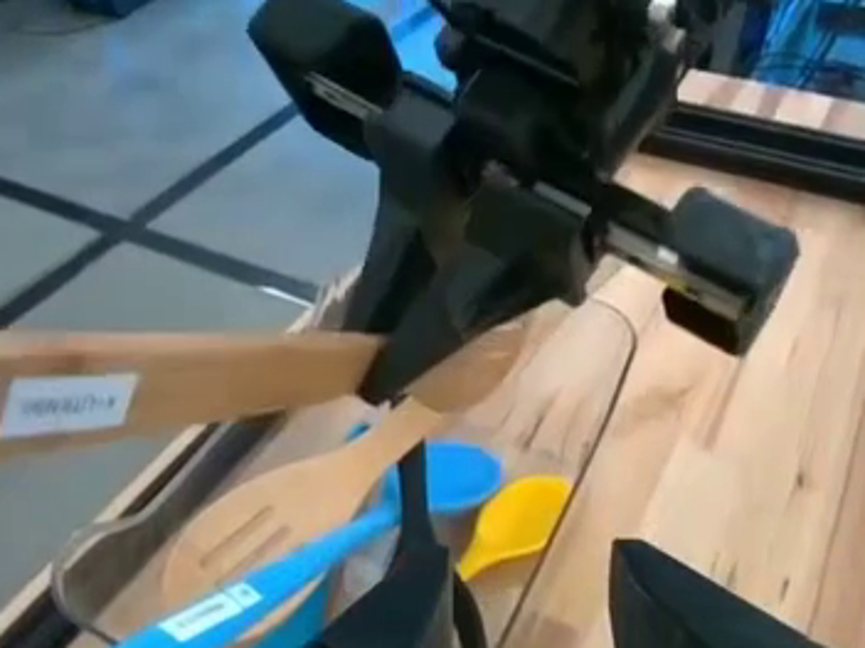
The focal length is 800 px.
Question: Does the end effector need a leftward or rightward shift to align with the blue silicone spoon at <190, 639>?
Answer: Left.

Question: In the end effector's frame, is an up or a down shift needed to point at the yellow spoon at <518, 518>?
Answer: Down.

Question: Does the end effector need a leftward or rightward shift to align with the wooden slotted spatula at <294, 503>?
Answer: Left.

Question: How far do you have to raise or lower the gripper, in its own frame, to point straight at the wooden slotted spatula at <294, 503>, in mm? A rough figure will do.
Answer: Down by 99 mm.

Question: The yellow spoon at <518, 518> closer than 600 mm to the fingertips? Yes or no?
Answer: Yes.

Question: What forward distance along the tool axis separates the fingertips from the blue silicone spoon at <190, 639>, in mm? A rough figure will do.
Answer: Around 132 mm.

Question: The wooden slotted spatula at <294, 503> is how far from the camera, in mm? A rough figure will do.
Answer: Around 374 mm.

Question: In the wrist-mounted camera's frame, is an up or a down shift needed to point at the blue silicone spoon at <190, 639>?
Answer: Down.

